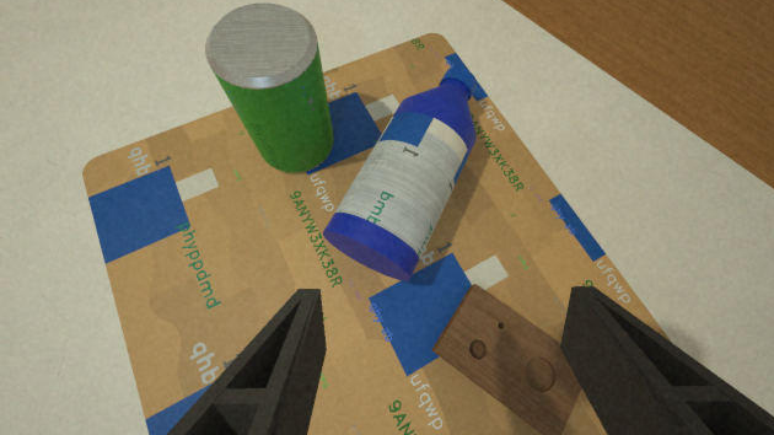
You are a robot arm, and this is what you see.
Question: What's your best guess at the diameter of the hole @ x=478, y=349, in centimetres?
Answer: 1.3

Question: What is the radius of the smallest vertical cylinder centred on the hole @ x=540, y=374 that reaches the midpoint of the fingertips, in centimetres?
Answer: 10.7

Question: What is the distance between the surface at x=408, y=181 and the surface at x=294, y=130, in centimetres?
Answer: 8.8

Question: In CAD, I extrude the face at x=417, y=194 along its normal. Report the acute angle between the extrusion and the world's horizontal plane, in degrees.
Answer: 66

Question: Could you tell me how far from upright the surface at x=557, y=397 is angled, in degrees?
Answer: 90

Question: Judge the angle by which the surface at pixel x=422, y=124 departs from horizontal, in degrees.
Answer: 10

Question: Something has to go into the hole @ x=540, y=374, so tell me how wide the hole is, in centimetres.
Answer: 2.2

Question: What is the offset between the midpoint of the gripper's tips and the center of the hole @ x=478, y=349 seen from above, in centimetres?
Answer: 6.2

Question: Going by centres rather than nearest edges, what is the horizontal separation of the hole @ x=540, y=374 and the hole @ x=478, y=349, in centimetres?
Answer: 4.5

